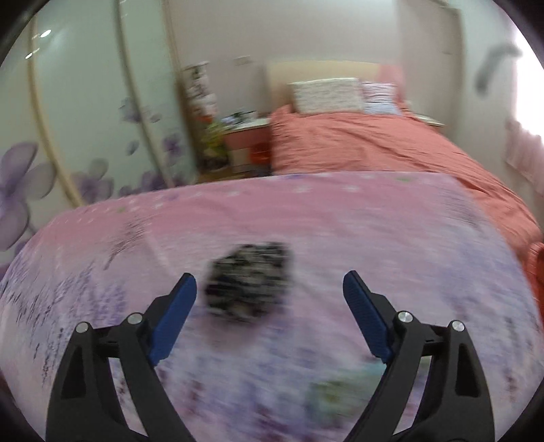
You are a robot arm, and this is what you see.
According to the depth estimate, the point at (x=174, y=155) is 162 cm from the camera.
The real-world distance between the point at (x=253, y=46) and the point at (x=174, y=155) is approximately 130 cm.
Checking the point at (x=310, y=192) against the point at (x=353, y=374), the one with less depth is the point at (x=353, y=374).
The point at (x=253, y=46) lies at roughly 147 cm from the camera.
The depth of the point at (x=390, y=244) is 20 cm.
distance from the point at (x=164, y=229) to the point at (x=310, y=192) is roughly 22 cm
